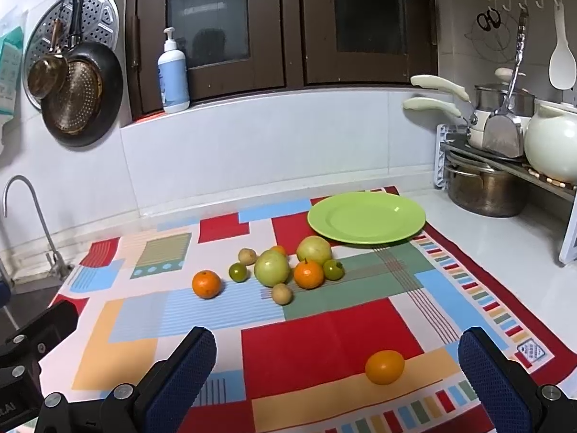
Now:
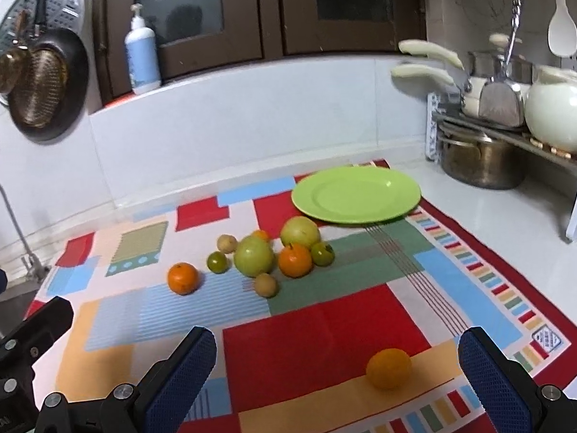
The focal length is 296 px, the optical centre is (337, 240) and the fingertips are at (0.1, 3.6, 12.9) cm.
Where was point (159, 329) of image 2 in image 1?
[182, 327]
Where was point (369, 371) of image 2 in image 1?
[368, 369]
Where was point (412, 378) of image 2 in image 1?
[405, 378]
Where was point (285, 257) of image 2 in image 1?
[300, 271]
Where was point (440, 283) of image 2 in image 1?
[436, 299]
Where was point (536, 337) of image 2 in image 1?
[520, 348]
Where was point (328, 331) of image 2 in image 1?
[335, 335]
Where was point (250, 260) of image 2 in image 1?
[269, 272]
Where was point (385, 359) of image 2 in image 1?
[382, 360]
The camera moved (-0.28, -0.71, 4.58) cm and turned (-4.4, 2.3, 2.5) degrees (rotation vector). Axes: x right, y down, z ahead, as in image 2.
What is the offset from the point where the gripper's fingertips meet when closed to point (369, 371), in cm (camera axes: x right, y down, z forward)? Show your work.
In image 1: (368, 369)
Lens distortion: small
With the camera's turn undone = (368, 369) rotated by (4.4, -2.3, -2.5) degrees = (360, 341)
Parallax in y = 341 − 371 = -30 px
Pixels from centre = 341 − 240 = 101 px
Depth = (focal length × move down − pixels from centre × move ahead) / parallax = (296 × (-0.71) − 101 × 4.58) / (-30) = (-210.16 − 462.58) / (-30) = -672.74 / (-30) = 22.4 cm
Right of the camera ≈ 2.6 cm
Down from the camera ≈ 10.6 cm
Offset = (right, down, depth) − fingertips = (2.6, 10.6, 22.4) − (0.1, 3.6, 12.9) = (2.5, 7.0, 9.5) cm
Would the fingertips close on that exact spot? no
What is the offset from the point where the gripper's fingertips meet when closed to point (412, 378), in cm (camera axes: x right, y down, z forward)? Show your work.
In image 1: (405, 378)
Lens distortion: noticeable, but triangulation still works here
With the camera's turn undone = (405, 378) rotated by (4.4, -2.3, -2.5) degrees = (396, 348)
Parallax in y = 348 − 378 = -30 px
Pixels from centre = 348 − 240 = 108 px
Depth = (focal length × move down − pixels from centre × move ahead) / parallax = (296 × (-0.71) − 108 × 4.58) / (-30) = (-210.16 − 494.64) / (-30) = -704.8 / (-30) = 23.5 cm
Right of the camera ≈ 6.6 cm
Down from the camera ≈ 12.2 cm
Offset = (right, down, depth) − fingertips = (6.6, 12.2, 23.5) − (0.1, 3.6, 12.9) = (6.5, 8.6, 10.6) cm
Would the fingertips close on that exact spot? no
